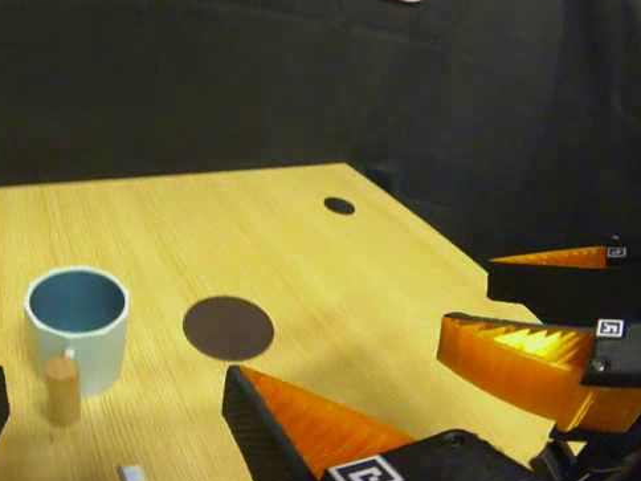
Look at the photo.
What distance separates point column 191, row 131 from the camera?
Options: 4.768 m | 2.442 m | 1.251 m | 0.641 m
0.641 m
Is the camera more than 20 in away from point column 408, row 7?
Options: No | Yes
Yes
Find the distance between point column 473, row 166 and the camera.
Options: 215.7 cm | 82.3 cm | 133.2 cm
82.3 cm
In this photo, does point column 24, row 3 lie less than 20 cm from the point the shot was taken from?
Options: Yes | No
No
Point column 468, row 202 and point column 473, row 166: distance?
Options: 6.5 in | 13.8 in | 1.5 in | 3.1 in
3.1 in
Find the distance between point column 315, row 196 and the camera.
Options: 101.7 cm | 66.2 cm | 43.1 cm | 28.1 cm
66.2 cm
